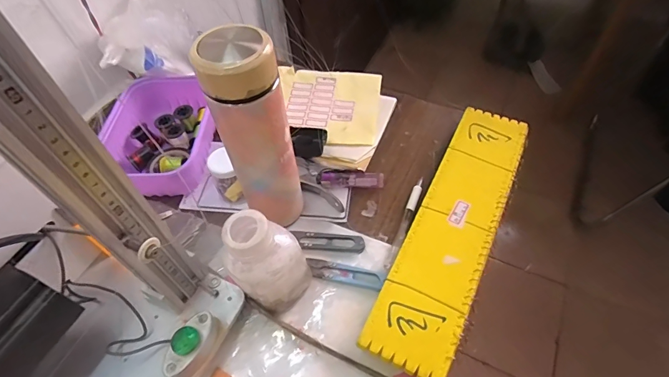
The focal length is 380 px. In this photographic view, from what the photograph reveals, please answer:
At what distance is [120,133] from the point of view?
50.1 centimetres

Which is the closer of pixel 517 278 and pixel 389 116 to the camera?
pixel 389 116

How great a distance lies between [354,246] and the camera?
423mm

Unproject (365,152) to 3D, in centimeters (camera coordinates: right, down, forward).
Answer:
(4.1, -4.8, 50.1)

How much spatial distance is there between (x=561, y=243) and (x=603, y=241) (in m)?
0.11

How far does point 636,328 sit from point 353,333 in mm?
1091

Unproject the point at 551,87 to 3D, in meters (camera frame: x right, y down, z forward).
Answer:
(0.907, -0.420, 1.577)

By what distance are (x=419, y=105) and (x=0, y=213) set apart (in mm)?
492

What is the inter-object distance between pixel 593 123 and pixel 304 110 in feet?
3.86

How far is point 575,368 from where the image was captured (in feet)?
3.05

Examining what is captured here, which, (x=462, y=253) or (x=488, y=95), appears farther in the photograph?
(x=488, y=95)

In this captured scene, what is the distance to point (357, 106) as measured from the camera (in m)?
0.55

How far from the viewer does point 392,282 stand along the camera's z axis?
0.38m

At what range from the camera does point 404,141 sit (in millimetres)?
521

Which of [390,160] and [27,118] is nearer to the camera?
[27,118]

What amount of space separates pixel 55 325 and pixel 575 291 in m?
1.21

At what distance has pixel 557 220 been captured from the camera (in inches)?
47.14

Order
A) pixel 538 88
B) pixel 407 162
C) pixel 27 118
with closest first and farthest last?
pixel 27 118, pixel 407 162, pixel 538 88

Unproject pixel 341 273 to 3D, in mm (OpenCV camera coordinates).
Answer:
(8, 91, 407)

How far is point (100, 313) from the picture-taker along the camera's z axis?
1.240 feet

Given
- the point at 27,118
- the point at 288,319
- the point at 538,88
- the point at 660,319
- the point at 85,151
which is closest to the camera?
the point at 27,118

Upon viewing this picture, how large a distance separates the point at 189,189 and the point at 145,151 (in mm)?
86

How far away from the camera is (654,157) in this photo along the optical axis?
101.9 cm
